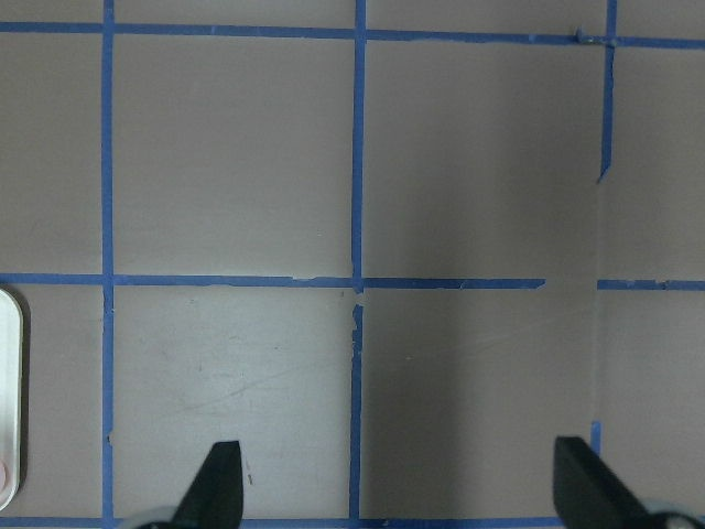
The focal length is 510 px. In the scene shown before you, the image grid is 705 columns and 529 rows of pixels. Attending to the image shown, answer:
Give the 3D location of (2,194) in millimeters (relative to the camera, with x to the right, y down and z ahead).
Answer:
(-342, -70, 493)

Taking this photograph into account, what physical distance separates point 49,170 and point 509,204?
0.451 m

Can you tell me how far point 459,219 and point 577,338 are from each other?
0.169 m

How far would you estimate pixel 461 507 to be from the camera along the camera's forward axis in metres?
0.514

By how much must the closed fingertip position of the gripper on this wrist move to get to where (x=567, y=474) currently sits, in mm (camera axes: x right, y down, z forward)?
(44, -2, -24)

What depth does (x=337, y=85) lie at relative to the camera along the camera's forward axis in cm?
49.8

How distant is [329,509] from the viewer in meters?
0.511

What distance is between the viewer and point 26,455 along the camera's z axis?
50.1 centimetres

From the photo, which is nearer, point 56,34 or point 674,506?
point 56,34

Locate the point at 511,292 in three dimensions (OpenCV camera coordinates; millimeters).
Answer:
(156, 26, 509)

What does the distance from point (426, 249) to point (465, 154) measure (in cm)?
10.1

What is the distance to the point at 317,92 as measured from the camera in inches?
19.61

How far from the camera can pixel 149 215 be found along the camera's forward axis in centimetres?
49.8

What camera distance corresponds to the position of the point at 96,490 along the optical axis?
50.5cm

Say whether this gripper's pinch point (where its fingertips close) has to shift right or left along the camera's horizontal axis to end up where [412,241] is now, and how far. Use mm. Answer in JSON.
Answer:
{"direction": "right", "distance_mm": 44}

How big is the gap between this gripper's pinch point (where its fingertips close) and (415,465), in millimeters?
382

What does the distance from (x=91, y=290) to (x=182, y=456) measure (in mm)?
186

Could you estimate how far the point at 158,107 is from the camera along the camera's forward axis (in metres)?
0.494

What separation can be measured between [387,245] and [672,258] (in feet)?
0.944

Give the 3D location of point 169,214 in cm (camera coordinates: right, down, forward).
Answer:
(-18.2, -5.1, 49.8)

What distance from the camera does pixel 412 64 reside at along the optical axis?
499 mm

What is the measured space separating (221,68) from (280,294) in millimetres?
226

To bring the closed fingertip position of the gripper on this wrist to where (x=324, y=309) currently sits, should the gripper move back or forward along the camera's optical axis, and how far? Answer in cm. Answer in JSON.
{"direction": "forward", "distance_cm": 34.5}
